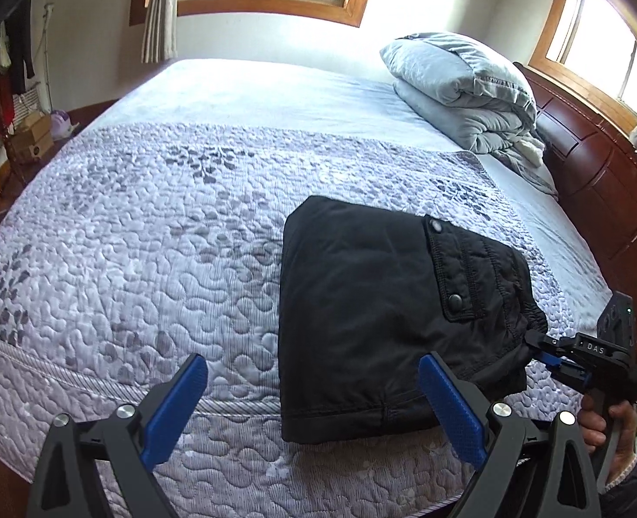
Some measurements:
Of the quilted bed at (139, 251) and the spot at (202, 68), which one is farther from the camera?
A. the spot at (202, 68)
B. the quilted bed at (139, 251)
A

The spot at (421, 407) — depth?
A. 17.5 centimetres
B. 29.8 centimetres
A

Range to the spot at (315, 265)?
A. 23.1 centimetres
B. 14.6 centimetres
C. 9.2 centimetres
A

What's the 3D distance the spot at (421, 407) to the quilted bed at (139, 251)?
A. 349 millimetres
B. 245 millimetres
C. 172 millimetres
A

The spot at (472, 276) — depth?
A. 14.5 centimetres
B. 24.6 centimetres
B

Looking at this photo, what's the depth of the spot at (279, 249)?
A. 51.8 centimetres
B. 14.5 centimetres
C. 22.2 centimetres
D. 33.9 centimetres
D

